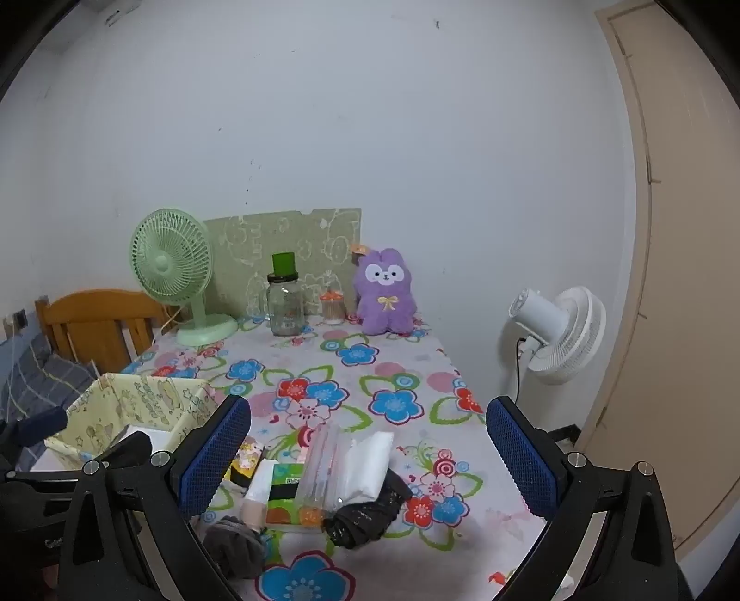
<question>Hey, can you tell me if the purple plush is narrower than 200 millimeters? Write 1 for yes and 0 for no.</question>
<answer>1</answer>
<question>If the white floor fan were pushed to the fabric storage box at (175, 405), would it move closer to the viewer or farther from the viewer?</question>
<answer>Closer.</answer>
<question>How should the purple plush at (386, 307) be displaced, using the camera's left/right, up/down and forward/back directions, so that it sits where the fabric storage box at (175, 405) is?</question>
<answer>284 millimeters left, then 132 millimeters down, then 342 millimeters back.</answer>
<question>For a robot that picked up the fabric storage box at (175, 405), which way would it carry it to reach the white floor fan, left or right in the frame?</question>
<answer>Right.</answer>
